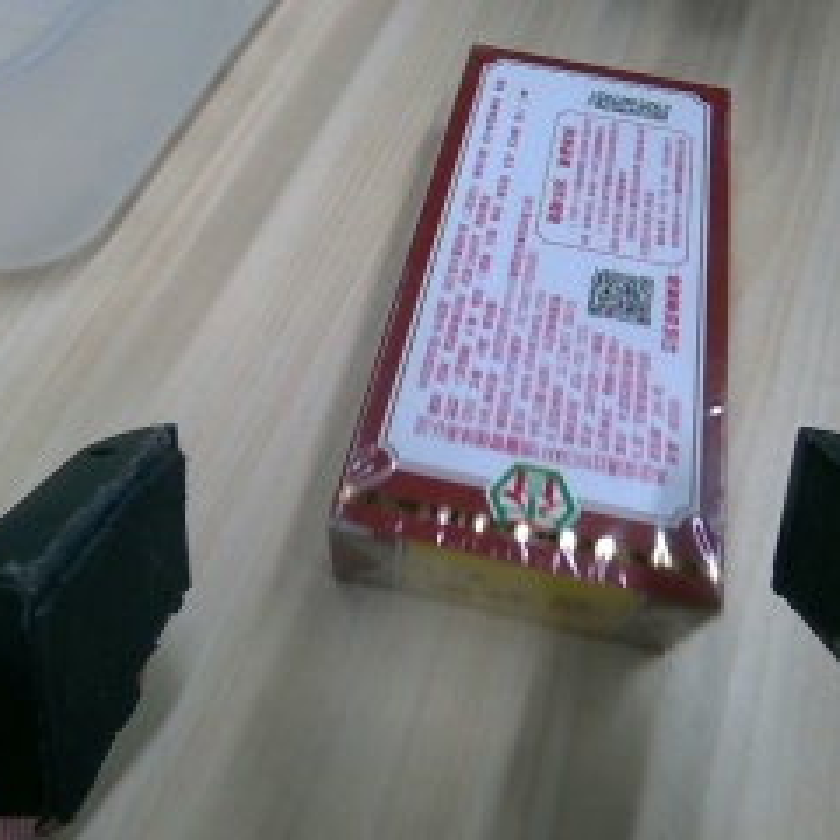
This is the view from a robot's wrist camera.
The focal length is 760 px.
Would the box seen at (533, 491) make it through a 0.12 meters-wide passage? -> Yes.
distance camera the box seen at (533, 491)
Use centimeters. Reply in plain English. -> Looking through the camera, the box seen at (533, 491) is about 11.5 centimeters away.
